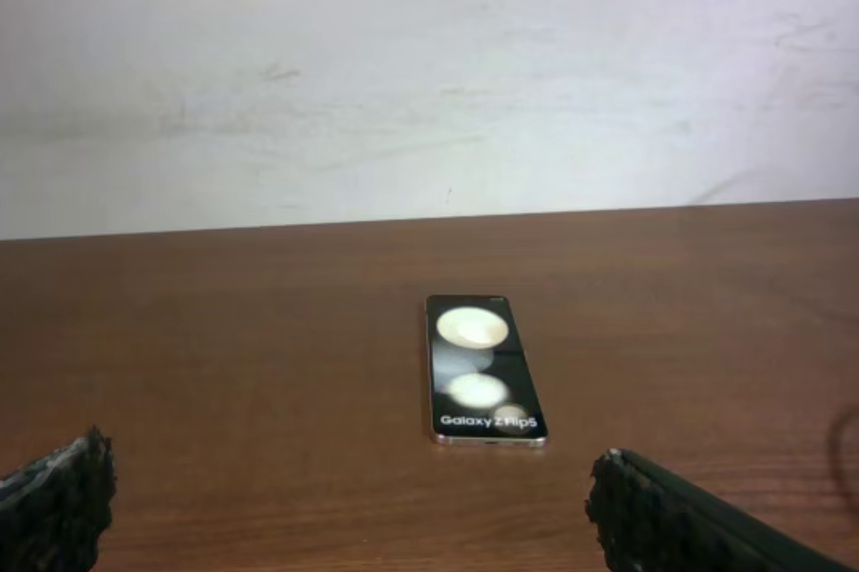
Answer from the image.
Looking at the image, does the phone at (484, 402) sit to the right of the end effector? Yep.
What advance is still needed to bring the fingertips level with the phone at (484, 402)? 20.6 cm in the pointing direction.
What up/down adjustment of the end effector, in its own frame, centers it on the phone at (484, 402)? The gripper should go 14.7 cm down.
